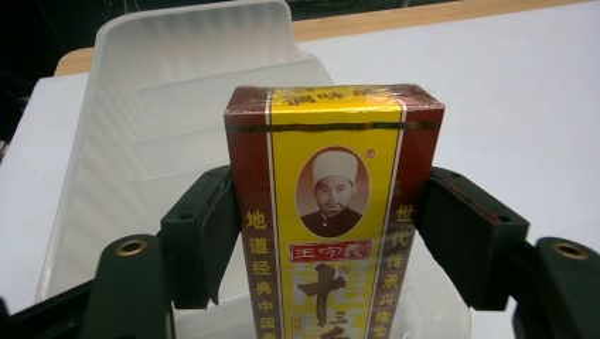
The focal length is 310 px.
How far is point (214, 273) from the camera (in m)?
0.074
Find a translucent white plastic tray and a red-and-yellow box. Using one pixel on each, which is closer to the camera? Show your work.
Translucent white plastic tray: at (176, 55), depth ~ 22.4 cm
Red-and-yellow box: at (331, 144), depth ~ 8.0 cm
Compare the depths: 8.0 < 22.4
Closer to the camera: red-and-yellow box
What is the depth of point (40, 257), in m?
0.191
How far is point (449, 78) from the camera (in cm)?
31.3
